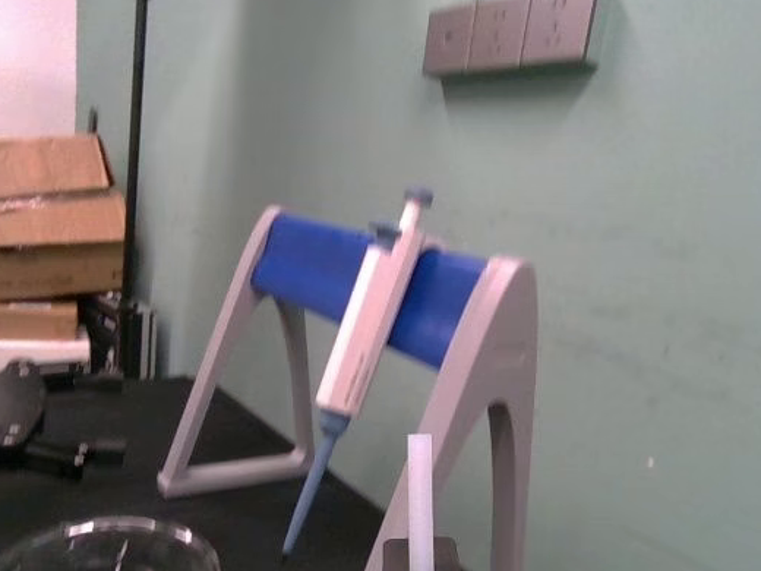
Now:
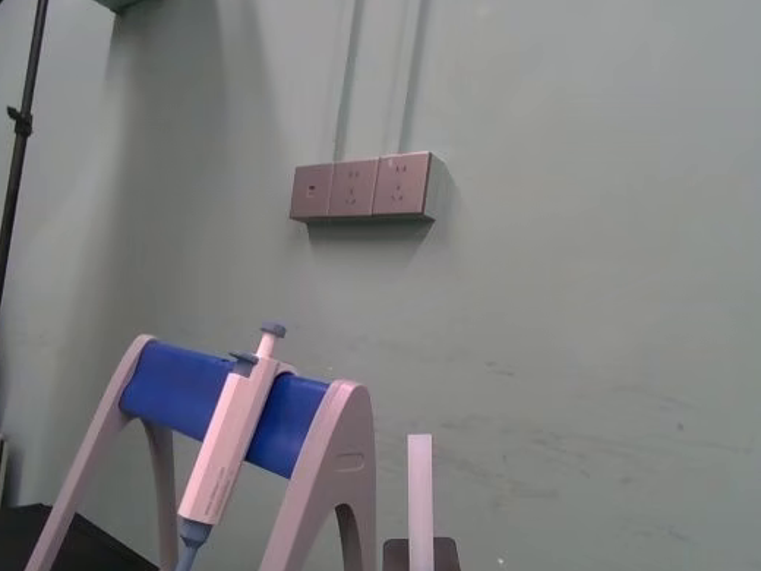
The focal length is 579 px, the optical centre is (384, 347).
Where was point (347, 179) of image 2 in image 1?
[492, 20]
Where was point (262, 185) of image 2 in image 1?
[391, 37]
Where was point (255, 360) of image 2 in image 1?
[398, 233]
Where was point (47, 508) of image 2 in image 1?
[190, 382]
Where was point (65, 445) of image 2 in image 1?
[205, 320]
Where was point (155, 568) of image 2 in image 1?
[292, 445]
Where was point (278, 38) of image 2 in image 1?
out of view
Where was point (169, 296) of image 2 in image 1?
[295, 170]
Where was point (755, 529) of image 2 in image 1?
out of view
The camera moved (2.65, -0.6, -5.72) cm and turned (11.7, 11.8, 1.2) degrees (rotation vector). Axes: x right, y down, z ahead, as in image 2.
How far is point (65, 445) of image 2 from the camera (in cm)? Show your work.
In image 1: (205, 320)
Lens distortion: small
Corrected for the turn = (205, 320) rotated by (-11.7, -11.8, -1.2) degrees = (60, 448)
Parallax in x = 60 - 65 = -5 px, too small to triangulate
Depth: about 142.4 cm
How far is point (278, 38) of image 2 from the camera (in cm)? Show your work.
In image 1: out of view, so can't triangulate
Depth: about 106.9 cm
